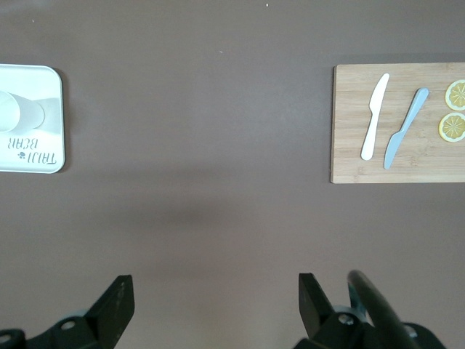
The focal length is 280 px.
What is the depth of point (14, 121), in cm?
51.7
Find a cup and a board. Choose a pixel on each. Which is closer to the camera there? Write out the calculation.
Cup: at (22, 114), depth ≈ 51.3 cm
Board: at (426, 159), depth ≈ 57.3 cm
Depths: 51.3 < 57.3
Closer to the camera: cup
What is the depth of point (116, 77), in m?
0.575
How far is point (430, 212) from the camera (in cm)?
60.1
